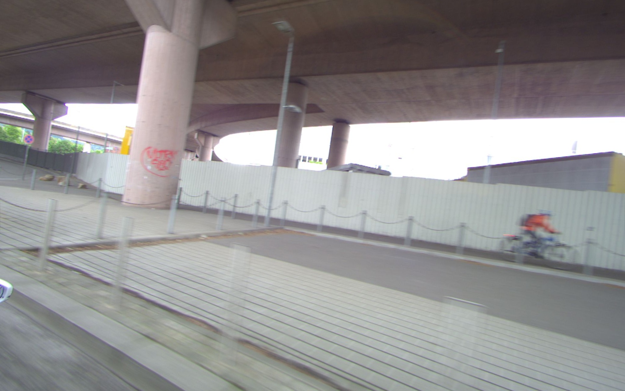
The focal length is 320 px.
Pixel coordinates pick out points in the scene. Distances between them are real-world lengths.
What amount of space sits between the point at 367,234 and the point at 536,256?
6.30 meters

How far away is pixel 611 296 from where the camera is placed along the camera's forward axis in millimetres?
6741

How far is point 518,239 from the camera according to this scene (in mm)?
9937

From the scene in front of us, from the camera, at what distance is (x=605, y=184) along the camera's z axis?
12.9 meters

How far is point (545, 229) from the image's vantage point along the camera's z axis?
937 centimetres

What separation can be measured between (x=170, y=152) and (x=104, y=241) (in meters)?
7.48

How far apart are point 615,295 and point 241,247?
8.25 metres

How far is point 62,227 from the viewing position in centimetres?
708

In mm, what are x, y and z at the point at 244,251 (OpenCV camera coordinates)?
(-1589, 1033, 7352)

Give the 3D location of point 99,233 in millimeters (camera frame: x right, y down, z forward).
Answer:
(-4138, 549, 6209)

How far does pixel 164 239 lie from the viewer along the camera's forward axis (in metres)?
7.22

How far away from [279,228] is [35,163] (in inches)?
2033

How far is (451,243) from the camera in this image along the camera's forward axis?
1280cm

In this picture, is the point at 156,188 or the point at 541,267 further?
the point at 156,188

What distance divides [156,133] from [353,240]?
341 inches

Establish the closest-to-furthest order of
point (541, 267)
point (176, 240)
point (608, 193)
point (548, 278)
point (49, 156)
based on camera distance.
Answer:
point (176, 240) → point (548, 278) → point (541, 267) → point (608, 193) → point (49, 156)

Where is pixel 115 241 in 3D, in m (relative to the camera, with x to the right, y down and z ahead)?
(-3.88, 0.70, 6.29)

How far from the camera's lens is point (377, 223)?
45.9 feet

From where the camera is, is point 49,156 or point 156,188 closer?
point 156,188

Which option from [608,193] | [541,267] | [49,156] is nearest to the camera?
[541,267]

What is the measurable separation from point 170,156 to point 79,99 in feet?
143

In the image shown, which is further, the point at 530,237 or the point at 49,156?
the point at 49,156

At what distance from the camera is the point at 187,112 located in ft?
44.4
